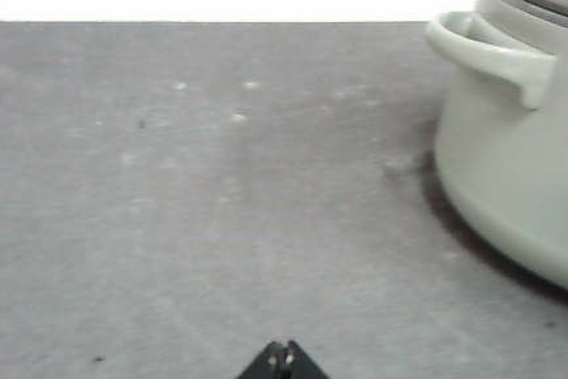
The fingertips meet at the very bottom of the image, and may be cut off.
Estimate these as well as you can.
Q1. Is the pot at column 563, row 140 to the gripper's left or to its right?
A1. Looks like right.

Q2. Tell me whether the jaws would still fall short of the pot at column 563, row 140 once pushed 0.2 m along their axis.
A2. No

